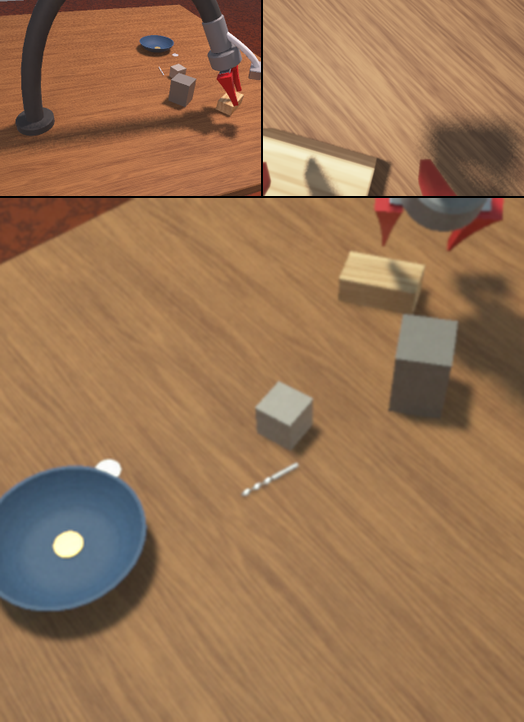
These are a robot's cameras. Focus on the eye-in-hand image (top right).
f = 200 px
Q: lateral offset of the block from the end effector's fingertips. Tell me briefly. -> 2.2 centimetres left or so.
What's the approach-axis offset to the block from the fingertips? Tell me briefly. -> Still 1.6 centimetres.
